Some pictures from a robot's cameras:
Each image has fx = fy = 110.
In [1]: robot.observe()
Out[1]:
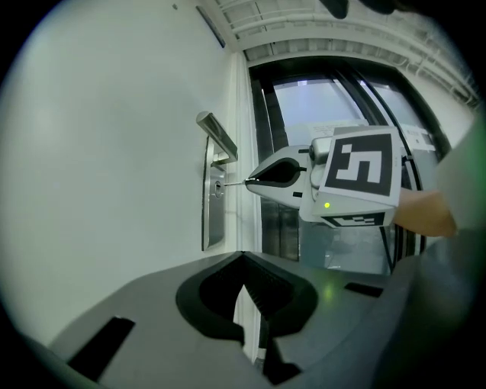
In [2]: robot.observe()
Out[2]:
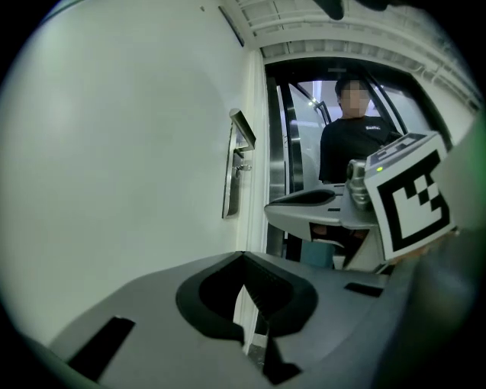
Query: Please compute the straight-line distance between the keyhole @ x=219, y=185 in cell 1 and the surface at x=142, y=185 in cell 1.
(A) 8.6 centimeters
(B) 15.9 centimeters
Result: B
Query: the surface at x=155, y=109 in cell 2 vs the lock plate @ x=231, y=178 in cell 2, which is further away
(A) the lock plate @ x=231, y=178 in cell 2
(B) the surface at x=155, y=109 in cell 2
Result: A
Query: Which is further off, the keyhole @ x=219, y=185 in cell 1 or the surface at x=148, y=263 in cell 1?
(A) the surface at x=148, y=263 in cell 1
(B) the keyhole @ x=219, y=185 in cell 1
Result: B
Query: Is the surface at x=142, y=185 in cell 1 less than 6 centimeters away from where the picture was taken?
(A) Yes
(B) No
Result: B
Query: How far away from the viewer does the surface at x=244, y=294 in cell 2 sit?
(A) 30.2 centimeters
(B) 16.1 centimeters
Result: A
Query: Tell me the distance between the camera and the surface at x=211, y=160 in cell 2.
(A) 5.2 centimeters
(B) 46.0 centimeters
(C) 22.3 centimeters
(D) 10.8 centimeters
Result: C
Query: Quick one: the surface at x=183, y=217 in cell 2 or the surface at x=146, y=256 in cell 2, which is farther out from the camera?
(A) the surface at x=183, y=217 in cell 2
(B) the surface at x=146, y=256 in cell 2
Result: A
